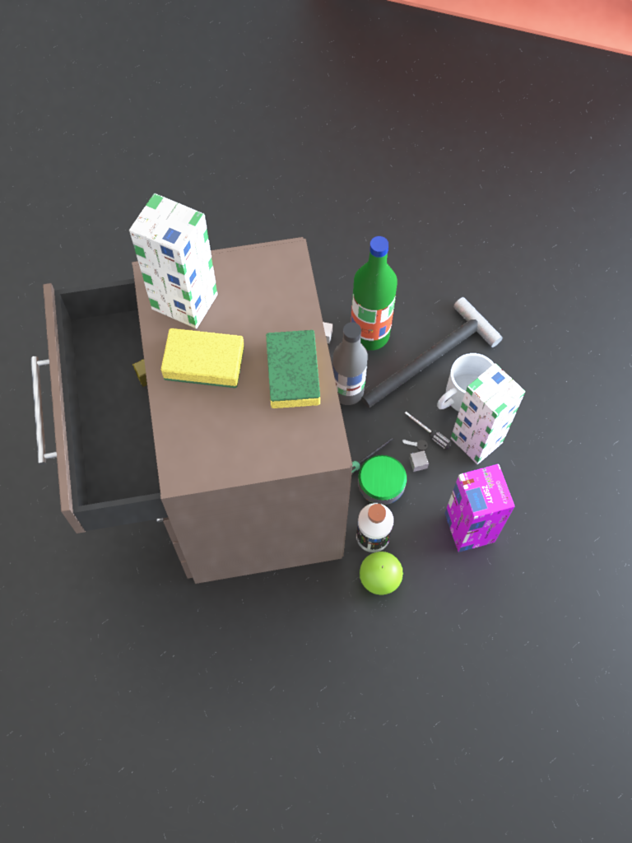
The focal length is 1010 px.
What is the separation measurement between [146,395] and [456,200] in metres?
0.872

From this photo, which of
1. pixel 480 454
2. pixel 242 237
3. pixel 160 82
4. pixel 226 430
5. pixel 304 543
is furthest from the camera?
pixel 160 82

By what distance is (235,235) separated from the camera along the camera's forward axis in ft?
6.652

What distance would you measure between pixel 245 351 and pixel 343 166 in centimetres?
80.7

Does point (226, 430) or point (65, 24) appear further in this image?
point (65, 24)

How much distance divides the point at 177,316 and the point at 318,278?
598 mm

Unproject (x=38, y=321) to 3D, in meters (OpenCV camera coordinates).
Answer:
(-0.535, -0.192, 1.946)

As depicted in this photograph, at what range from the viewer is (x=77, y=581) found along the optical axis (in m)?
1.739

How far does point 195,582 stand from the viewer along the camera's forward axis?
1731 mm

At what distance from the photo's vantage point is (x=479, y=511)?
1591 mm

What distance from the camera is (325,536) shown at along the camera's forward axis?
63.89 inches

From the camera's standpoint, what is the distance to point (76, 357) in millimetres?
1544

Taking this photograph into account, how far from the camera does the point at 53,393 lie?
4.640 ft

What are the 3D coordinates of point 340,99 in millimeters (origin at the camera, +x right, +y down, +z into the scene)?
(52, -692, 2170)

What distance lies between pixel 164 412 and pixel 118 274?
26.78 inches

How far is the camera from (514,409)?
1.699m

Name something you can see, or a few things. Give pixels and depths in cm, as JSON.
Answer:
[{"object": "screwdriver", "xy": [433, 434], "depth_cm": 183.6}, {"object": "hammer", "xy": [437, 351], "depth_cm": 189.5}]

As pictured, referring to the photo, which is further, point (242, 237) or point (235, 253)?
point (242, 237)
